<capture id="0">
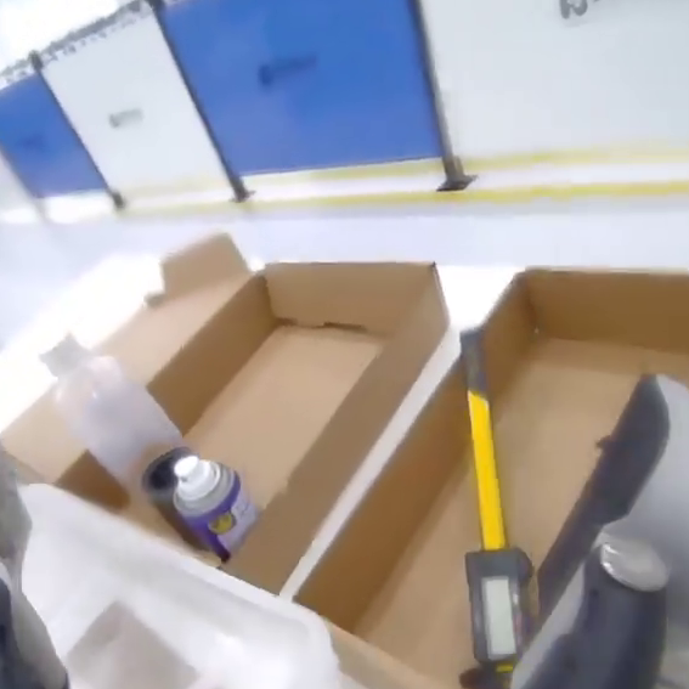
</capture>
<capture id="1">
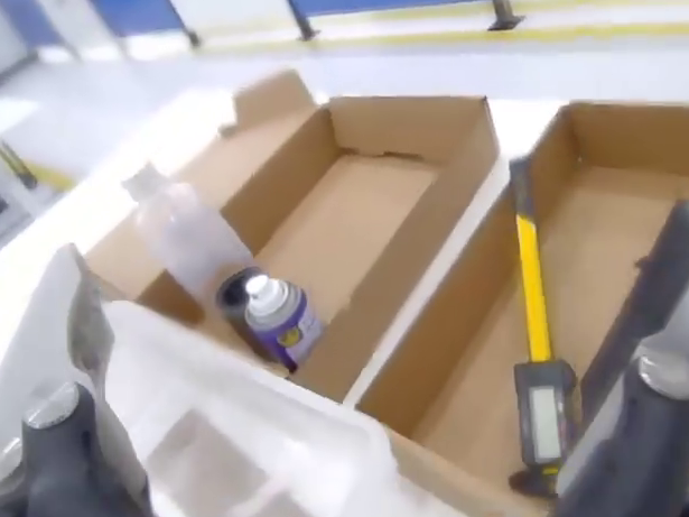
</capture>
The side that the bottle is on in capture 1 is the left.
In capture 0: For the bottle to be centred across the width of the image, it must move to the right.
